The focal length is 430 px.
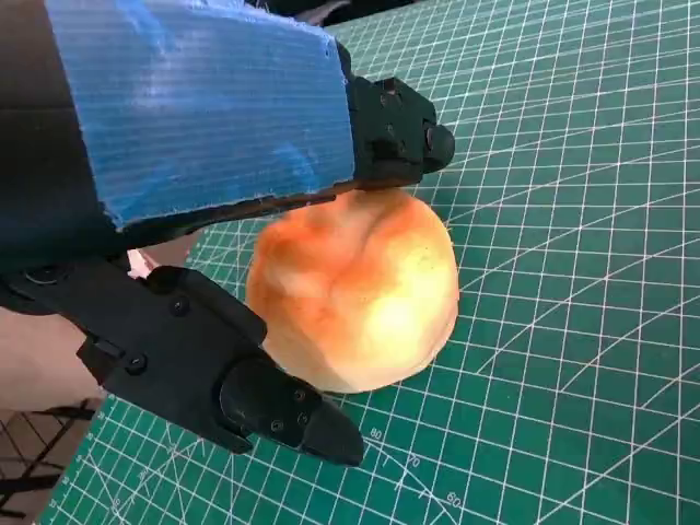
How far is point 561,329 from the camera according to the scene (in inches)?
5.38

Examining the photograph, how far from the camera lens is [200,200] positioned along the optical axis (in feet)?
0.207

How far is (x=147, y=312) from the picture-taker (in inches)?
2.99

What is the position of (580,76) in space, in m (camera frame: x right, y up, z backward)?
(0.104, 0.085, -0.191)

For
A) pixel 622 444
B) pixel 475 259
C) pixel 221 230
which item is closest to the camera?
pixel 622 444

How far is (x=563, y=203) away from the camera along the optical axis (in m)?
0.161

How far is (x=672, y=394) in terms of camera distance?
11.5cm

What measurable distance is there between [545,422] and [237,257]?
6.32 inches

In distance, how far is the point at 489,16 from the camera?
242 mm

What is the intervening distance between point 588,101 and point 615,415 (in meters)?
0.131

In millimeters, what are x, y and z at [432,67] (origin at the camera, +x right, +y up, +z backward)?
(48, 112, -241)

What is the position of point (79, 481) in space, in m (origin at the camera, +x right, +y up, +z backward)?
(-0.121, -0.097, -0.190)

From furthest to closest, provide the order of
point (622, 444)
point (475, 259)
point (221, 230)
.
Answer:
point (221, 230), point (475, 259), point (622, 444)

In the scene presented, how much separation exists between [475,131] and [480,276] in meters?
0.079

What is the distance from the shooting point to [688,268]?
5.13 inches

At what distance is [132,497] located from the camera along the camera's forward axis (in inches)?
6.82

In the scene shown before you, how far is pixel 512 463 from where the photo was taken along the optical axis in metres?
0.123

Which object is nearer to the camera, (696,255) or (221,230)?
(696,255)

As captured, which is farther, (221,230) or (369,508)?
(221,230)

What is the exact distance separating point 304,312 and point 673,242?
0.120 meters

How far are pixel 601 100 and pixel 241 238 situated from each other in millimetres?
181

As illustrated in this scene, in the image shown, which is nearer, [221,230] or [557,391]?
[557,391]

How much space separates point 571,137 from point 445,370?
0.110m
